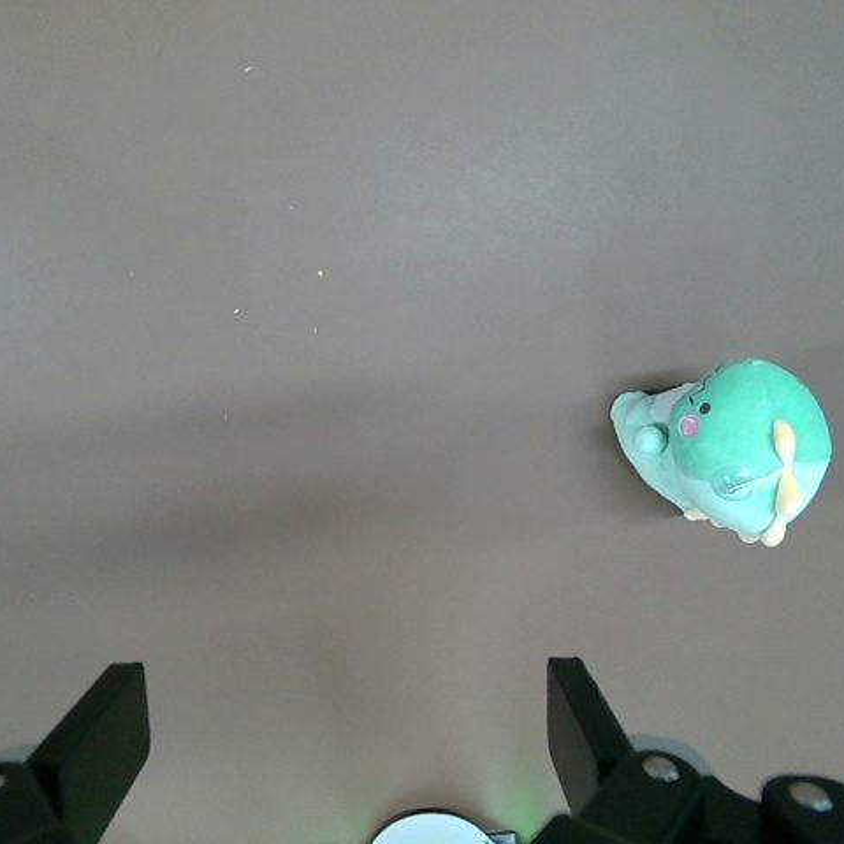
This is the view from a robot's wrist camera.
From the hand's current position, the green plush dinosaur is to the right.
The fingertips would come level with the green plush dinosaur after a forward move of 297 mm.
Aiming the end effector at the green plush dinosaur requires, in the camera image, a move up.
